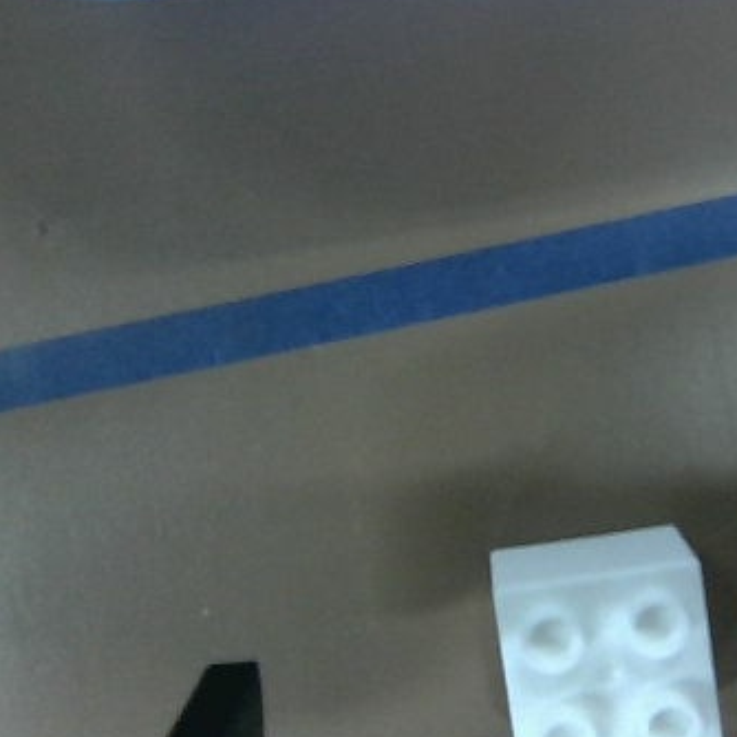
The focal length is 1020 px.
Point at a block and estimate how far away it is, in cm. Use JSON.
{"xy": [605, 680], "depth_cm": 15.6}
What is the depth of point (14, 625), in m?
0.17
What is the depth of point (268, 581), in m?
0.18
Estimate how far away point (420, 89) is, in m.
0.17
